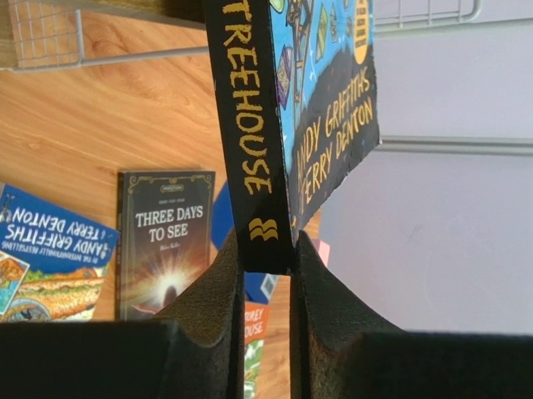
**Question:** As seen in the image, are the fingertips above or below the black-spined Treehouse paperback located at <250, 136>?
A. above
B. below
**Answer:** B.

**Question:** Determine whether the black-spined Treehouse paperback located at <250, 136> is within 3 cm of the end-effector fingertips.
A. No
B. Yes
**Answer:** A.

